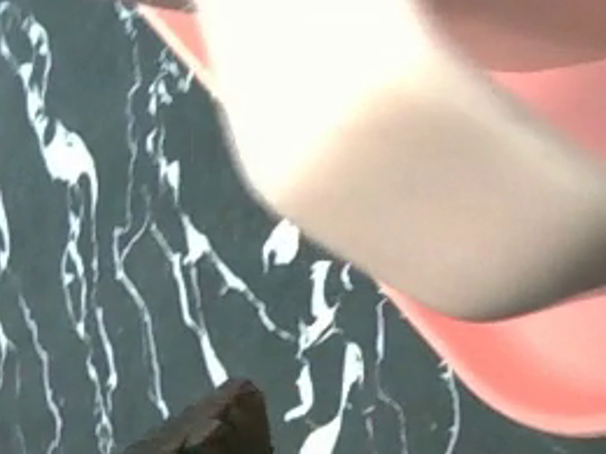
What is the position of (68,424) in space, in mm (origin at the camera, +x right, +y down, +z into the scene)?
(-64, 56, 295)

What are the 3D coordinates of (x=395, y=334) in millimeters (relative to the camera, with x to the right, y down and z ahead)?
(18, 21, 195)

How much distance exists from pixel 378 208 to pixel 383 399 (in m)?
0.144

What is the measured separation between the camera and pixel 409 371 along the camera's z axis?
0.628ft

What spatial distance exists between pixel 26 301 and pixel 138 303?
2.48 inches

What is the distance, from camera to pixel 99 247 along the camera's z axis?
0.939 ft

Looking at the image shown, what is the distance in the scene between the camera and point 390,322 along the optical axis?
196 mm

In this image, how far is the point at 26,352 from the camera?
0.317 metres

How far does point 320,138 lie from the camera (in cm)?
5.6

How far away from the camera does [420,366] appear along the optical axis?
18.9 centimetres

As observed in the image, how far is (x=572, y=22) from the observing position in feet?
0.356

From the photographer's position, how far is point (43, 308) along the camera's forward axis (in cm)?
30.9

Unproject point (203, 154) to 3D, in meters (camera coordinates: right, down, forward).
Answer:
(-0.022, -0.017, 0.249)

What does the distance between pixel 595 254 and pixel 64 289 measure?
0.255 m

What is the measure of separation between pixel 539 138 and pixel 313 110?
1.2 cm

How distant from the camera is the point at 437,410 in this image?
0.186 m

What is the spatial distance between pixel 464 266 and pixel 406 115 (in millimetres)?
11
